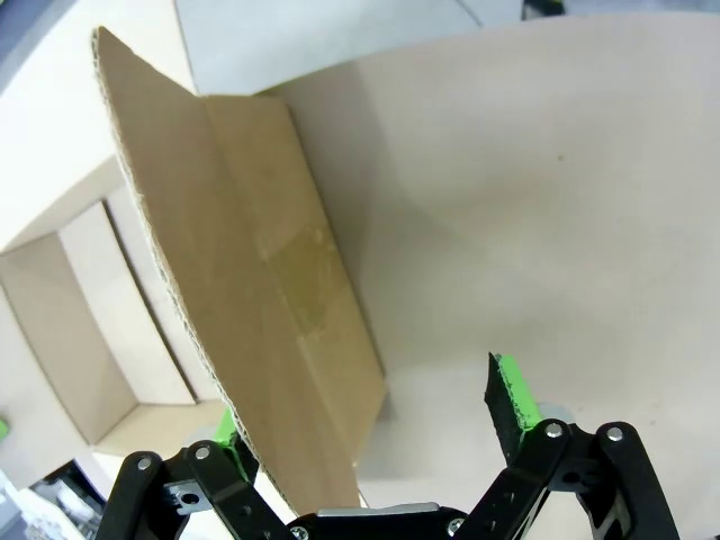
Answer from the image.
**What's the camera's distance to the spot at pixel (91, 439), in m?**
~0.386 m

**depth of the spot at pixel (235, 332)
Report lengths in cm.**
~14.0 cm

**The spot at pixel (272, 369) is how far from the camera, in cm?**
~16.2 cm

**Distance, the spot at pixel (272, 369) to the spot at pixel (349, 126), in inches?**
~7.4 in

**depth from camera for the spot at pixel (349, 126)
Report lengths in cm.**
~27.8 cm

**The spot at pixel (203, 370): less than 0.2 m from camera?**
No

